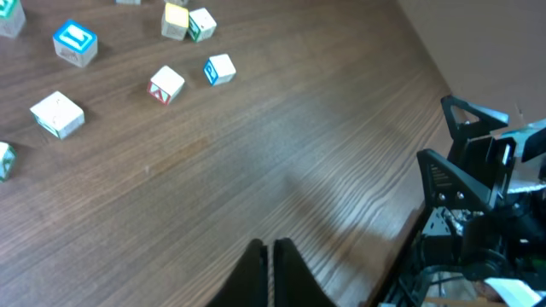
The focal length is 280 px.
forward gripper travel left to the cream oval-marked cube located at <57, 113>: 0.184 m
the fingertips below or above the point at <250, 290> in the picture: above
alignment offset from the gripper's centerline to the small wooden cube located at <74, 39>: left 0.211 m, up 0.054 m
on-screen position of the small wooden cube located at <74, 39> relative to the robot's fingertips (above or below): above
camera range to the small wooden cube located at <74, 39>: 0.290 m
